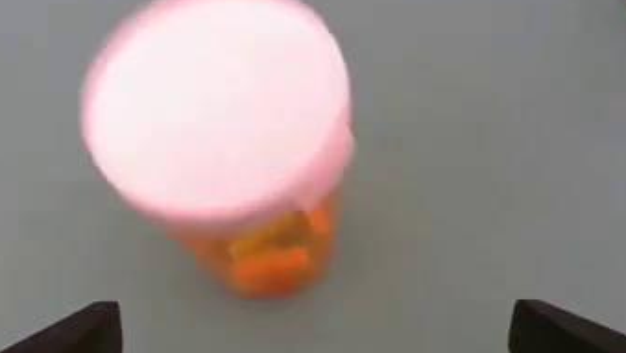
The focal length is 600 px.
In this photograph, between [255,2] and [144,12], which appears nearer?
[255,2]

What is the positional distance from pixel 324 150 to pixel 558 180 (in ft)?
0.291

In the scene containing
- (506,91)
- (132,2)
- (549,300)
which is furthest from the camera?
(132,2)

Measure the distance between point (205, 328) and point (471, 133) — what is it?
0.088m

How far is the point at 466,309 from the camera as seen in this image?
0.148 m

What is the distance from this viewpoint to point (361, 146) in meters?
0.168

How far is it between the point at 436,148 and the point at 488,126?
15mm

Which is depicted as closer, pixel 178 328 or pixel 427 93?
pixel 178 328

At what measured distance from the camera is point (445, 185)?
162mm

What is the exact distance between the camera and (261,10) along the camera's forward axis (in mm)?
108

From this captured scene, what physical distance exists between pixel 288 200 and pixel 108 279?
0.082m

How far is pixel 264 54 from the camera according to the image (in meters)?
0.104

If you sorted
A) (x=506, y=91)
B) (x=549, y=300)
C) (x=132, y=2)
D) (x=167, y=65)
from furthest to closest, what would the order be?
1. (x=132, y=2)
2. (x=506, y=91)
3. (x=549, y=300)
4. (x=167, y=65)

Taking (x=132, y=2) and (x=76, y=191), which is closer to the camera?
(x=76, y=191)

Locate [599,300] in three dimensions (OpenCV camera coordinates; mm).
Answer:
(68, 30, 148)

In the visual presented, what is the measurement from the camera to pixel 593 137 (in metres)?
0.166

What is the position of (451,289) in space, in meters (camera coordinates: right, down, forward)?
(0.034, 0.028, 0.150)

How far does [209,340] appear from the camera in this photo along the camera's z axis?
14.7 centimetres

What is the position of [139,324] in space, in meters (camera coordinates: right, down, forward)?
(-0.045, 0.039, 0.150)

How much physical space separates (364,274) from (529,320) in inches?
2.17

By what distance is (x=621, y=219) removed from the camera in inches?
6.13

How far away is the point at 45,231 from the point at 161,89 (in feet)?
0.274

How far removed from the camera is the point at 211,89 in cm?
10.2
